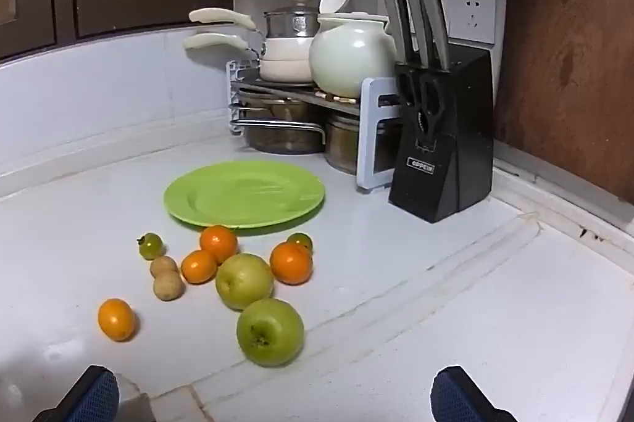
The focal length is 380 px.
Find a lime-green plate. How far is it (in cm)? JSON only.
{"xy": [247, 194], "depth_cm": 54.0}
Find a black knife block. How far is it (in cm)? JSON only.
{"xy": [442, 174], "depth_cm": 43.8}
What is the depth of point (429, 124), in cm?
41.9
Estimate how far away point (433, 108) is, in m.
0.399
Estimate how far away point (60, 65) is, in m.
0.567
